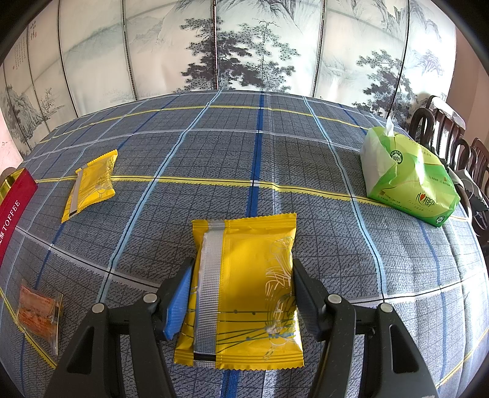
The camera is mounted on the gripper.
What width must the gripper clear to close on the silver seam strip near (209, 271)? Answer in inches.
The true width of the silver seam strip near (209, 271) is 0.4 in.
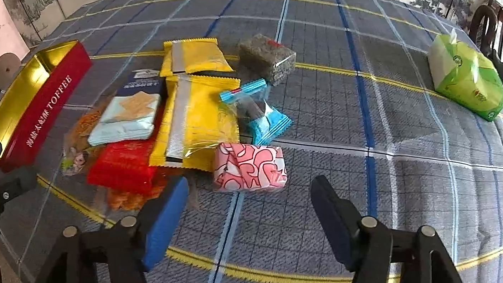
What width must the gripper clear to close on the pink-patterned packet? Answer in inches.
The true width of the pink-patterned packet is 1.2 in.
